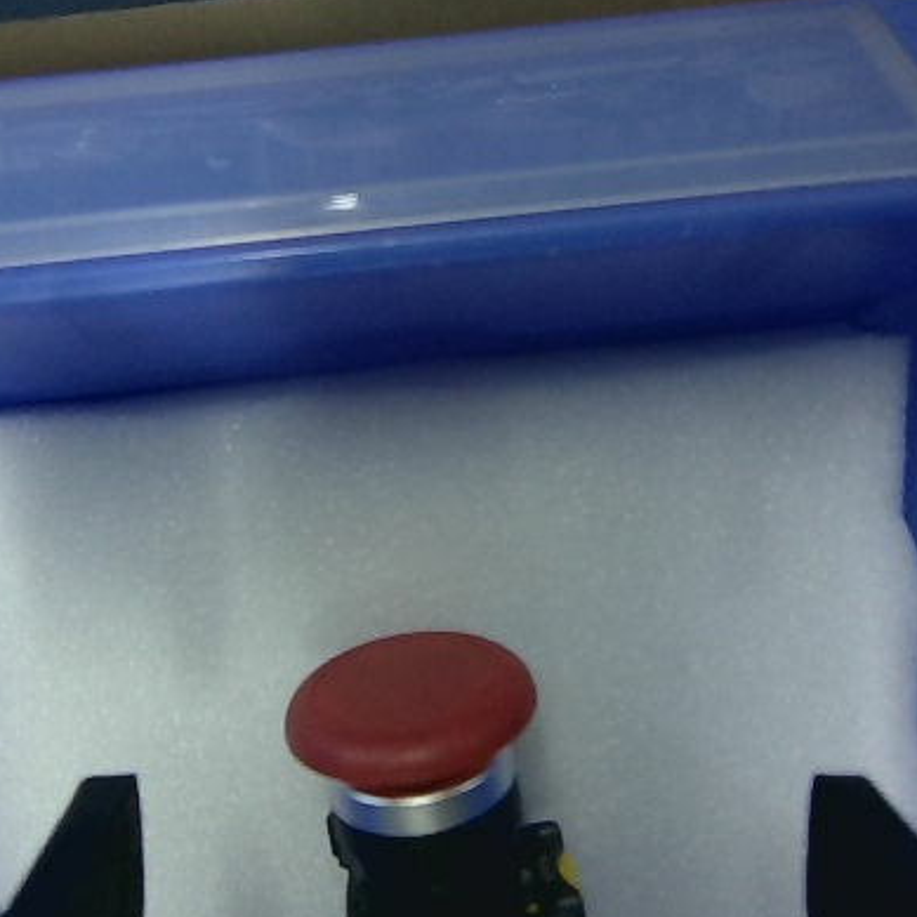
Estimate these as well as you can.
### What distance separates the blue bin located at 915,163 from the camera?
approximately 14.0 centimeters

### Can you tell whether the red-capped button located at 411,713 is broader than 2.2 centimeters?
yep

### Find the depth of the red-capped button located at 411,713.
approximately 15.8 centimeters

